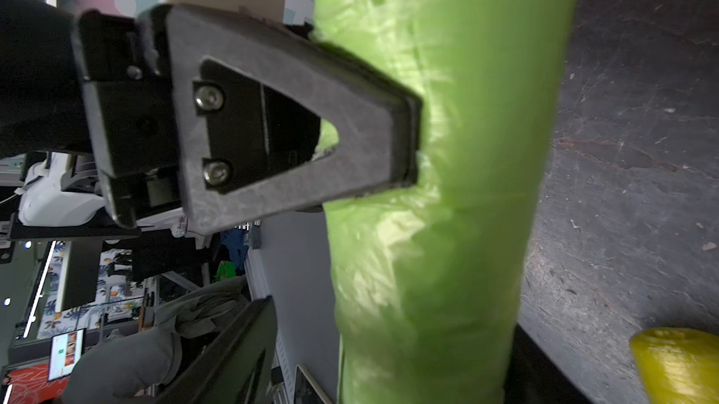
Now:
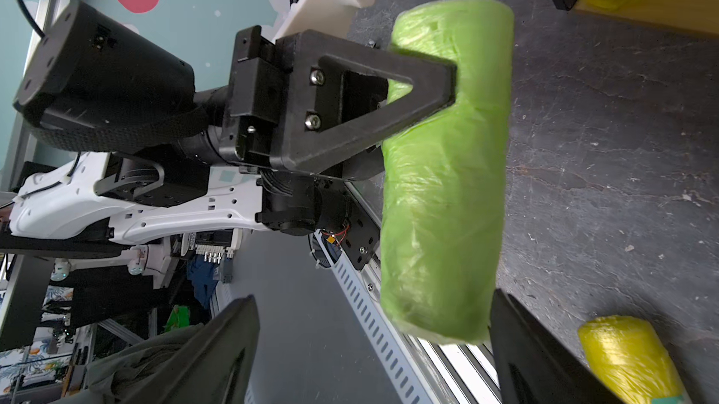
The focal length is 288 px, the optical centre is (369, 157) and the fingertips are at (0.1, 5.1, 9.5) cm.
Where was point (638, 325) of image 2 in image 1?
[717, 349]
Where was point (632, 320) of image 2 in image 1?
[707, 339]
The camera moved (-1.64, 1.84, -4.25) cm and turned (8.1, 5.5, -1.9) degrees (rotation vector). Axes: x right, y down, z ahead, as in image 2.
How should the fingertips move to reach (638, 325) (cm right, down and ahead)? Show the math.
Match in image 1: (717, 349)
Lens distortion: small
Corrected for the turn = (717, 349) rotated by (-8.1, -5.5, 1.9) degrees = (681, 400)
Parallax in y = 400 - 325 = 75 px
Pixels from centre = 400 - 157 = 243 px
Depth = (focal length × move down - pixels from centre × move ahead) / parallax = (288 × 1.84 - 243 × (-4.25)) / 75 = (529.92 - (-1032.75)) / 75 = 1562.67 / 75 = 20.8 cm
Right of the camera ≈ 19.5 cm
Down from the camera ≈ 11.4 cm
Offset = (right, down, depth) - fingertips = (19.5, 11.4, 20.8) - (0.1, 5.1, 9.5) = (19.4, 6.3, 11.3) cm
Between the fingers? no
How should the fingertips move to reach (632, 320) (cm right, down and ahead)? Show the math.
Match in image 1: (707, 339)
Lens distortion: small
Corrected for the turn = (707, 339) rotated by (-8.1, -5.5, 1.9) degrees = (671, 389)
Parallax in y = 389 - 320 = 69 px
Pixels from centre = 389 - 157 = 232 px
Depth = (focal length × move down - pixels from centre × move ahead) / parallax = (288 × 1.84 - 232 × (-4.25)) / 69 = (529.92 - (-986)) / 69 = 1515.92 / 69 = 22.0 cm
Right of the camera ≈ 20.1 cm
Down from the camera ≈ 11.7 cm
Offset = (right, down, depth) - fingertips = (20.1, 11.7, 22.0) - (0.1, 5.1, 9.5) = (20.0, 6.6, 12.5) cm
Between the fingers? no
